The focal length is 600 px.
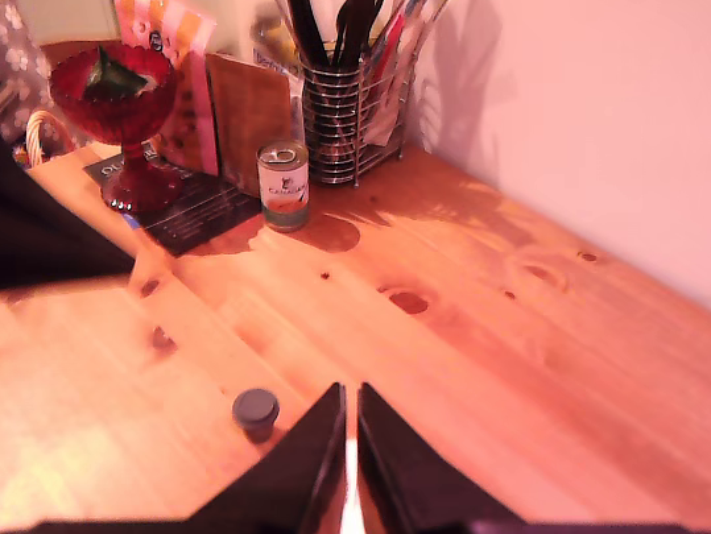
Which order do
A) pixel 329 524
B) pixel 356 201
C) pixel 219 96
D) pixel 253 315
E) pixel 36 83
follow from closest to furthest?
pixel 329 524 < pixel 253 315 < pixel 219 96 < pixel 356 201 < pixel 36 83

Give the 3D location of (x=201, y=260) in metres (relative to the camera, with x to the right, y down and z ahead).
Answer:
(-0.165, -0.007, 0.638)

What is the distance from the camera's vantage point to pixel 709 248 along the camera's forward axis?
1.967ft

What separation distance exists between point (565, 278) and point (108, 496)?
48.8cm

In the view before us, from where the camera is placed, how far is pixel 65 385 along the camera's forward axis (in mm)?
515

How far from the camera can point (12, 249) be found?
0.726ft

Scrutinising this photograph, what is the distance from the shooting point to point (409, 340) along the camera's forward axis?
0.576 metres

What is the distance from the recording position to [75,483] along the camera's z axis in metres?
0.454

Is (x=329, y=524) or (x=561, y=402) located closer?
(x=329, y=524)

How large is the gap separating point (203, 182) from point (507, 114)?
0.372m

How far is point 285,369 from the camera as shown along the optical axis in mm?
540

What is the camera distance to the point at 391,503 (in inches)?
3.43

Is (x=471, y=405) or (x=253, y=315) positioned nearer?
(x=471, y=405)

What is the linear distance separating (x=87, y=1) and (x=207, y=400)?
70.4cm

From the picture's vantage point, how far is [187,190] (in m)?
0.721

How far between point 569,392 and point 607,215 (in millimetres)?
227

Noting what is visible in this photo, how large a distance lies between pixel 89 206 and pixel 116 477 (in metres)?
0.352

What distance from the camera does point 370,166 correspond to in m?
0.765

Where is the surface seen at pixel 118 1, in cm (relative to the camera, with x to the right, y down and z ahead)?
(-26.9, -30.1, 68.1)

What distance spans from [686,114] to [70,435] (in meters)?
0.604

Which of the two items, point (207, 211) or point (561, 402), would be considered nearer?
point (561, 402)

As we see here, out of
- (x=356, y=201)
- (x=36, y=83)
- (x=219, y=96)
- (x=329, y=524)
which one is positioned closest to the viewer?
(x=329, y=524)

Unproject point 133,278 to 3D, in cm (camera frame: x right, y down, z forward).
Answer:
(-22.7, 1.2, 61.1)
